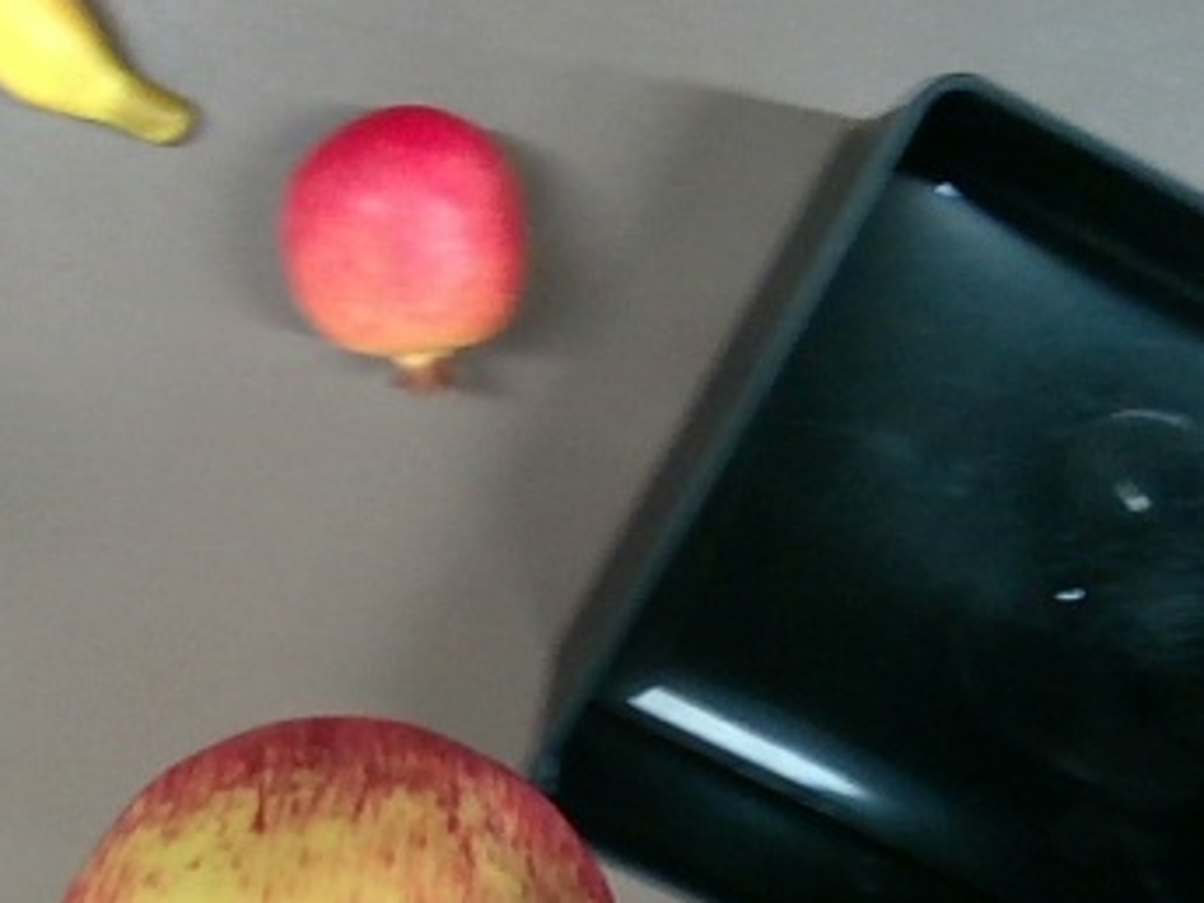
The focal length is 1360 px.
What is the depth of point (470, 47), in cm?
44.3
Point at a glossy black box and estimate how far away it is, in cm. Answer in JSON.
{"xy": [1041, 642], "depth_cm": 48.6}
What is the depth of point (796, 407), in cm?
46.8
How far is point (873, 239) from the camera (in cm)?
44.9
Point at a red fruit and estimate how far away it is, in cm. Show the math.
Pixel: (404, 211)
Opposite edges: (318, 147), (499, 327)
Span in the image = sqrt((499 - 318)^2 + (327 - 147)^2) = 255 px
Real span: about 7.6 cm
Distance = focal length * real span / span in the image = 1360 * 7.6 / 255 = 40.5 cm
